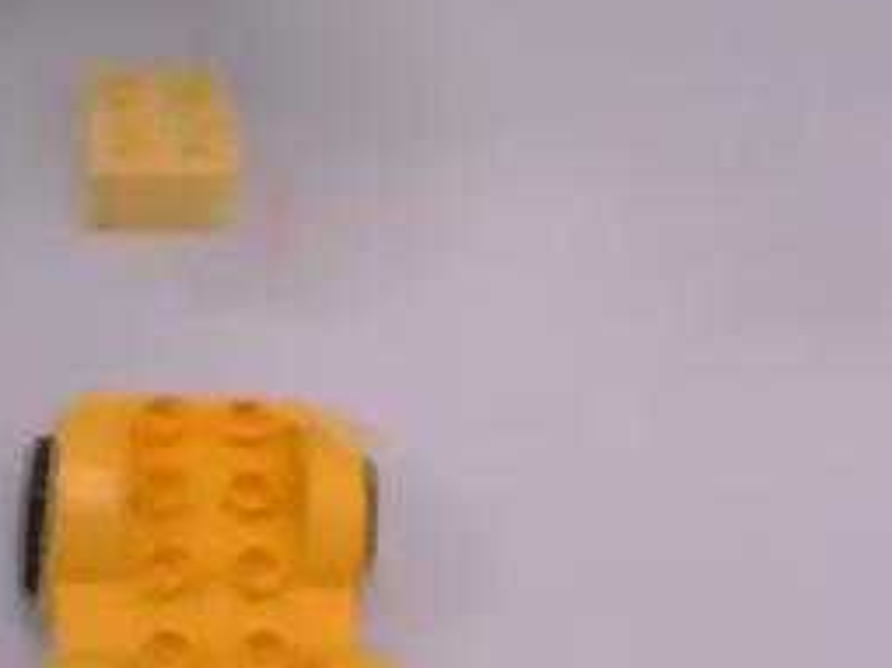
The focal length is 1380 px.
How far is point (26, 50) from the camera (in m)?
0.346
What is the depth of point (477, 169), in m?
0.368
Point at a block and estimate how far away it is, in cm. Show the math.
Position in the image: (159, 152)
Opposite edges: (159, 64), (159, 229)
Size in the image = 229 - 64 = 165 px
Real size ~ 4.0 cm
Distance = focal length * real size / size in the image = 1380 * 4.0 / 165 = 33.5 cm
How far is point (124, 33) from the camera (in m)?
0.363
